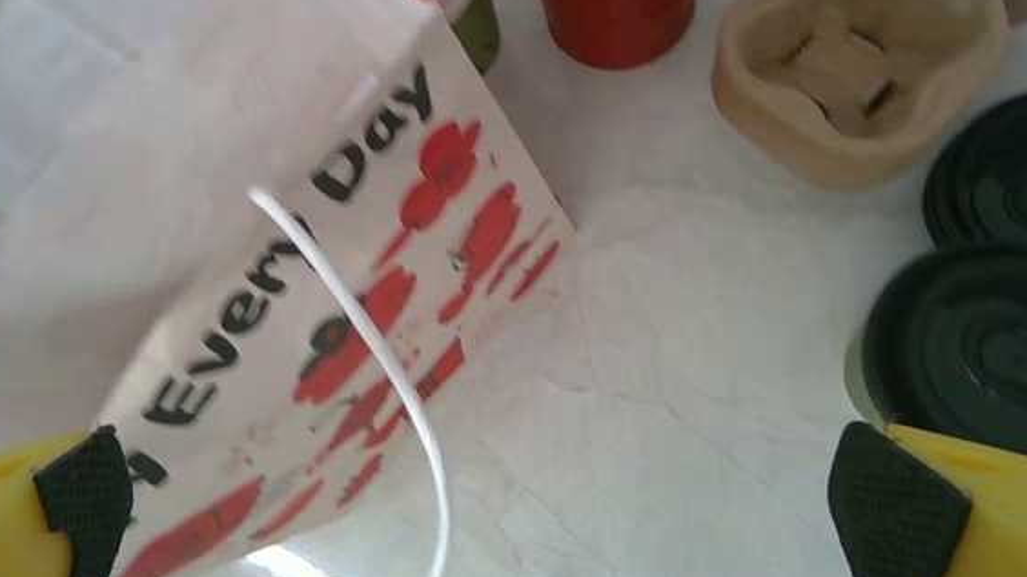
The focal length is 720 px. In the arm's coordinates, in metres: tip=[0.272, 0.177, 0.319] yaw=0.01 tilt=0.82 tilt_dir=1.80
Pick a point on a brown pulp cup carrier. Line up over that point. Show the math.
Brown pulp cup carrier: pixel (858, 46)
Going straight down, the gripper lands at: (608, 448)
Error right in the image ~ 0.139 m
Error up in the image ~ 0.189 m
Image right, in the arm's axes = (cos(yaw), sin(yaw)) = (cos(0.01), sin(0.01)) = (1.000, 0.010)
Image up, in the arm's axes = (-sin(yaw), cos(yaw)) = (-0.010, 1.000)
Move = error right * image right + error up * image up = 0.139 * (1.000, 0.010) + 0.189 * (-0.010, 1.000) = (0.137, 0.190) m
New position = tip + move = (0.272, 0.177) + (0.137, 0.190) = (0.409, 0.367) m
Distance to move = sqrt(0.137**2 + 0.190**2) = 0.234 m
Lined up before moving (within 0.02 m)? 0.234 >= 0.02, so no
